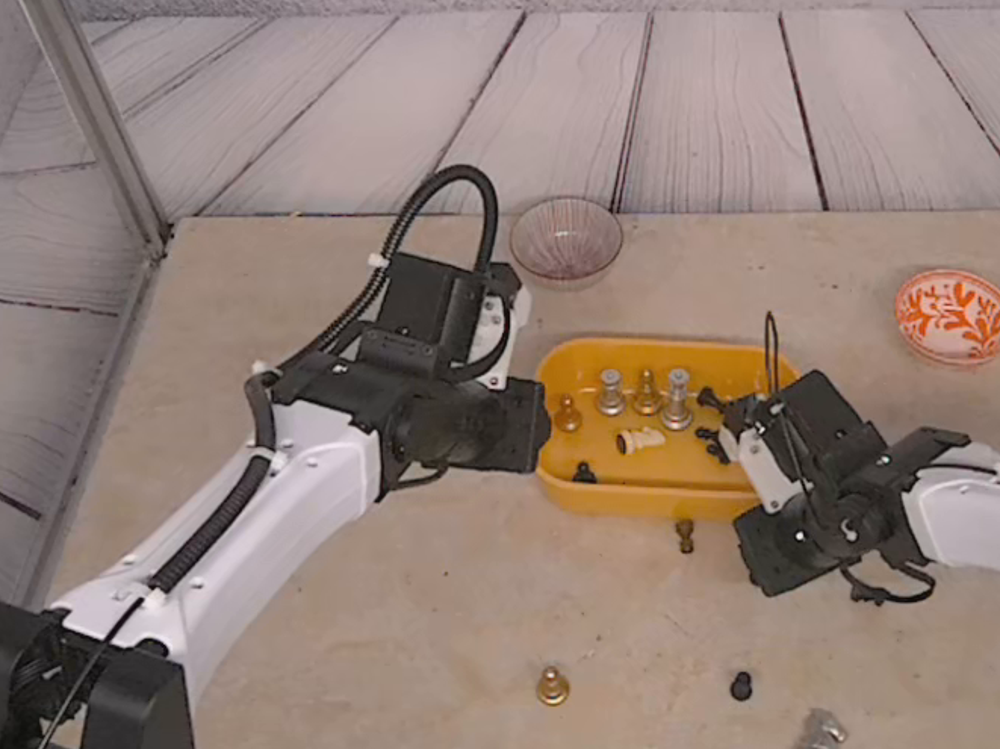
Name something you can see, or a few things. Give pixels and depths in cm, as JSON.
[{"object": "striped glass bowl", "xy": [560, 239], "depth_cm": 118.5}, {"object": "orange patterned bowl", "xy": [955, 317], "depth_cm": 112.5}, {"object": "silver rook chess piece", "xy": [822, 736], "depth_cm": 86.7}]
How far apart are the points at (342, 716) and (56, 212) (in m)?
0.557
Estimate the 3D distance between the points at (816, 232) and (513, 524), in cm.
46.9
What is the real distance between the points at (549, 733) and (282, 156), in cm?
66.2
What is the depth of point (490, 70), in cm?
113.3
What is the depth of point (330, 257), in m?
1.222
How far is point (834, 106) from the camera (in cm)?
116.6
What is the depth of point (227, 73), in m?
1.134
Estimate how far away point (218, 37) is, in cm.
110.0
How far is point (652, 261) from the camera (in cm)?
121.1
